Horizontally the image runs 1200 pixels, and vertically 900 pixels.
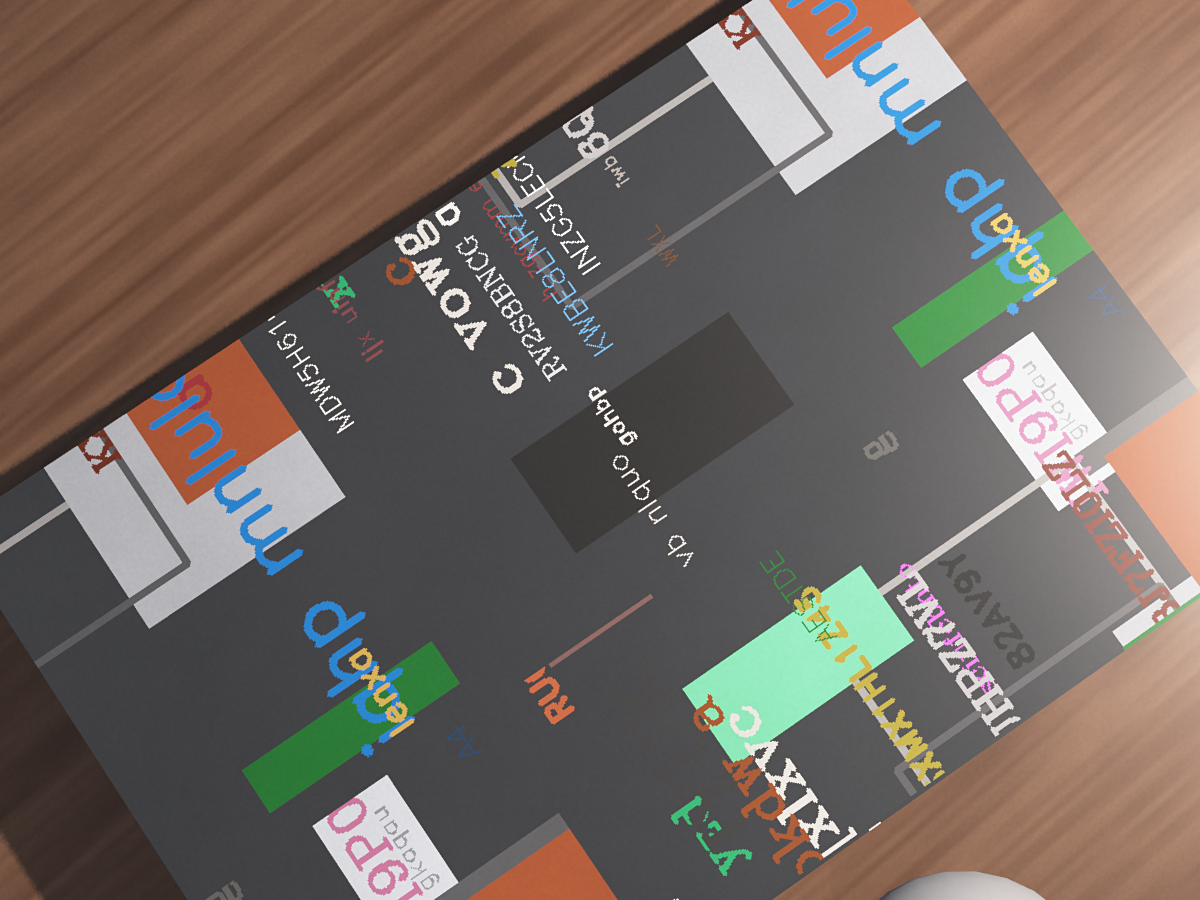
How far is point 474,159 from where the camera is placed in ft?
1.77

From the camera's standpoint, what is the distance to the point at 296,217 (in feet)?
1.76

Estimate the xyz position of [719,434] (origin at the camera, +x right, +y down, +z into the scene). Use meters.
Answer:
(0.026, -0.003, 0.498)

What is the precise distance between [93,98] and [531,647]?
0.17 m

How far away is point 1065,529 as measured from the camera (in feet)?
1.62

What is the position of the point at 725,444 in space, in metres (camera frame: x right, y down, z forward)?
(0.027, -0.001, 0.498)

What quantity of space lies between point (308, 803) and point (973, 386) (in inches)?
6.70

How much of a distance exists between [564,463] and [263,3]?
5.53 inches

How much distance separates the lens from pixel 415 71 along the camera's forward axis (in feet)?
1.78

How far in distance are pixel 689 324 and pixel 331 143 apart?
0.10 m

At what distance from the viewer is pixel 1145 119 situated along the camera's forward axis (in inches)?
21.26

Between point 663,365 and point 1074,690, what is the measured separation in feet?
0.40

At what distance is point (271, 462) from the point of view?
0.50 meters

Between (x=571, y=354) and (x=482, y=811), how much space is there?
10.1 centimetres

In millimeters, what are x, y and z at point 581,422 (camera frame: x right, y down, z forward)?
(-4, -6, 499)

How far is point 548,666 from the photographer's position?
490 millimetres

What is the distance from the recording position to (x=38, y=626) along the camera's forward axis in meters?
0.49

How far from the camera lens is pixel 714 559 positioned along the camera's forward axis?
494 mm
